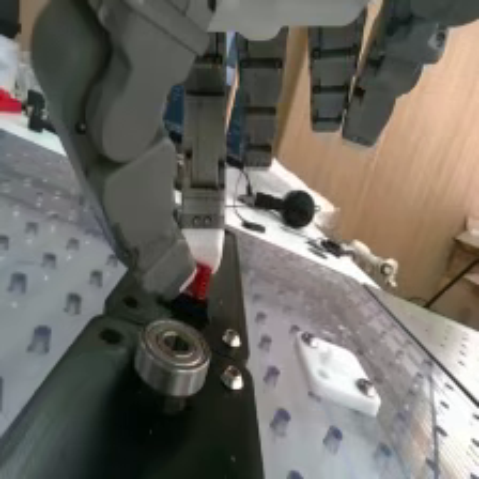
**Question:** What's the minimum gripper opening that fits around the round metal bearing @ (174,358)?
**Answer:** I'd estimate 2.2 cm.

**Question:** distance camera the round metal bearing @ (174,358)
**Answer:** Approximately 9.0 cm.

